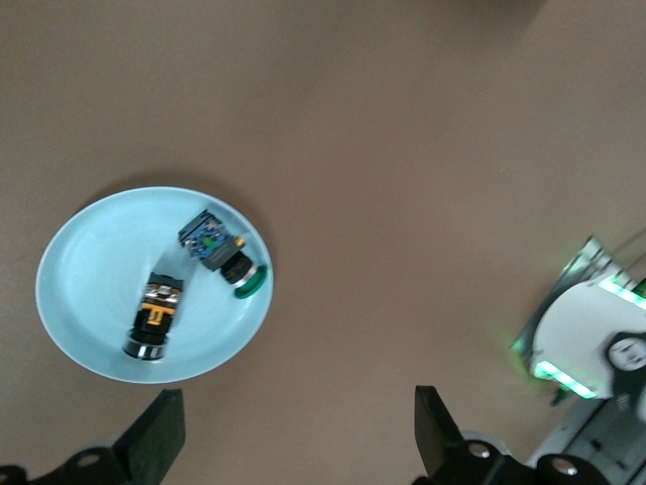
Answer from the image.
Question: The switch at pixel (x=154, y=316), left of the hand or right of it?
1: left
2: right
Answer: 1

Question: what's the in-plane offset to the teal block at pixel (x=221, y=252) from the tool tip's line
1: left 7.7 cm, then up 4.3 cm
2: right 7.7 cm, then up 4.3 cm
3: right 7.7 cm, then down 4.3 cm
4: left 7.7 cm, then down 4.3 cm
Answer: 1

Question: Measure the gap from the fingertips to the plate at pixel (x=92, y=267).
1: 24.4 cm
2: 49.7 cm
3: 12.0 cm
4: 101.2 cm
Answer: 1

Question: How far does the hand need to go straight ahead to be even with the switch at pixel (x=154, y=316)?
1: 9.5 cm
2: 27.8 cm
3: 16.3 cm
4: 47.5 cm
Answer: 3

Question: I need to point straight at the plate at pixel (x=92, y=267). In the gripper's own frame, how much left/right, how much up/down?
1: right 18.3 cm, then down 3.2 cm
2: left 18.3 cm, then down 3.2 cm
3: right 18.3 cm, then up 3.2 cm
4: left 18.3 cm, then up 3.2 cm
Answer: 4

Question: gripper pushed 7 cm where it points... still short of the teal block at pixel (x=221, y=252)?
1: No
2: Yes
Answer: 2

